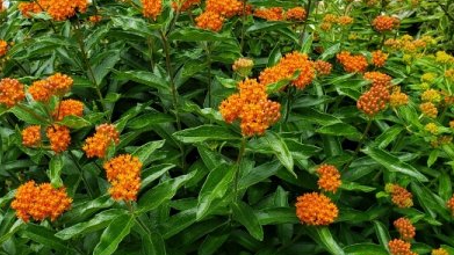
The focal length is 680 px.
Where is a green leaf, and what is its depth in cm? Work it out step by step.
Position in the image: (207, 135)
Edges: (173, 136), (237, 133)
Span in the image = sqrt((237 - 173)^2 + (136 - 133)^2) = 64 px
Physical span: about 6.8 cm
Distance = focal length * physical span / span in the image = 680 * 6.8 / 64 = 72.2 cm
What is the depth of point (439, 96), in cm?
91.4
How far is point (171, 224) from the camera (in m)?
0.78
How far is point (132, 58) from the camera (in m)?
0.98
